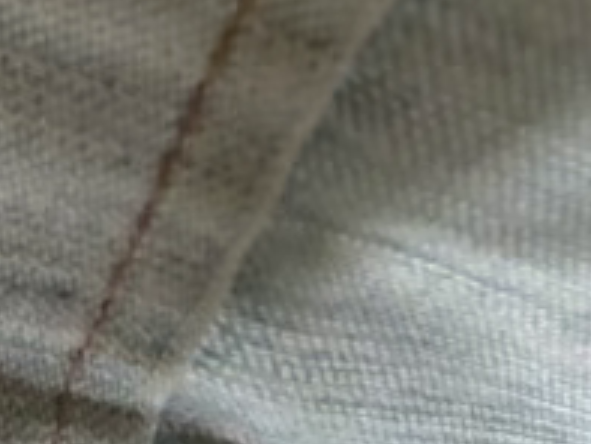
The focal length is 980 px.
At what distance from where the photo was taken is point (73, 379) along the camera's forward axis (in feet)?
0.252

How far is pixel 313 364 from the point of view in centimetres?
7.8

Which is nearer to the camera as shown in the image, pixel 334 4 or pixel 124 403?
pixel 334 4

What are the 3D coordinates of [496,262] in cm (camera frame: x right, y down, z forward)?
(1.4, 0.3, 7.2)

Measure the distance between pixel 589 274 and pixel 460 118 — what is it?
0.018m

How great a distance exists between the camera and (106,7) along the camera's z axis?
5.7 centimetres

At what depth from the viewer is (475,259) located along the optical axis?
0.072 meters

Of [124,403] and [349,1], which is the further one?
[124,403]

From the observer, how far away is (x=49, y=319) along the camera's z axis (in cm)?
7.3

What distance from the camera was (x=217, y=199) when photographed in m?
0.067

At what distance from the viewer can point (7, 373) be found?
77 millimetres

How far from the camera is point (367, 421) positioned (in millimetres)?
84

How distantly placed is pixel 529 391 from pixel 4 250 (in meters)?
0.043

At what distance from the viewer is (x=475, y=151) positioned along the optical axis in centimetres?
6.5

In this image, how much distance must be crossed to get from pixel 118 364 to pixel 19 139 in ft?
0.071

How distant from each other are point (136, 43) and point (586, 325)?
1.60 inches

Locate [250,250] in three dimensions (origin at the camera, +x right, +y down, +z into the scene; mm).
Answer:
(-3, 2, 70)

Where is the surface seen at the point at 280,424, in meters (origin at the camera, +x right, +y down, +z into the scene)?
(-0.002, 0.017, 0.083)
